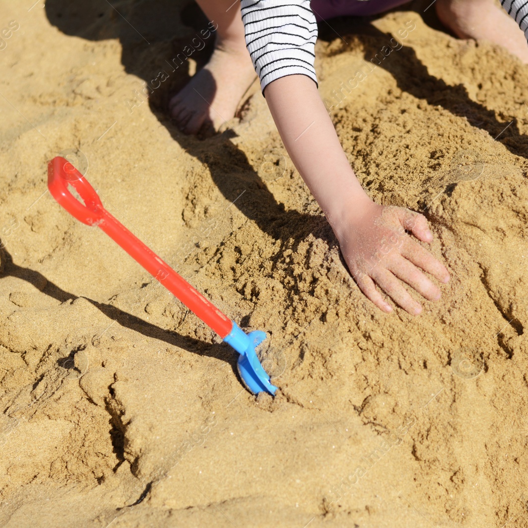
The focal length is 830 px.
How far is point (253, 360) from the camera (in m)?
0.887
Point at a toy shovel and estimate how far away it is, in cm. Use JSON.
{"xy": [157, 270], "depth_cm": 85.7}
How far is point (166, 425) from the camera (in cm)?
87.1
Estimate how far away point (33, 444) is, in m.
0.896
